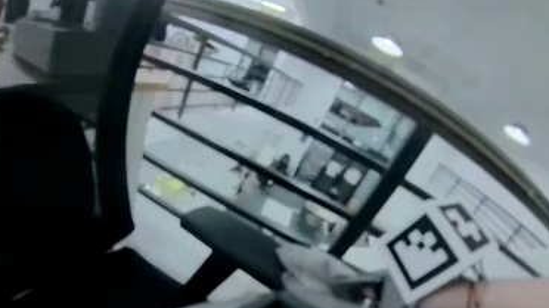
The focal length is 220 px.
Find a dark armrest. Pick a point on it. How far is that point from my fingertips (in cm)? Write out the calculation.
Where the fingertips would meet: at (289, 286), depth ≈ 11.0 cm
Dark armrest: at (235, 242), depth ≈ 33.4 cm
Ahead = object depth - fingertip depth = 33.4 - 11.0 = 22.4 cm
Right of the fingertips ≈ -6.8 cm
Down from the fingertips ≈ 3.7 cm
Distance = √(ahead² + right² + down²) = √(22.4² + (-6.8)² + 3.7²) = 23.7 cm
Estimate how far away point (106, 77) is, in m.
0.264
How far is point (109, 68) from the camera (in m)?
0.263
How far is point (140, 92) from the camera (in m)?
0.470
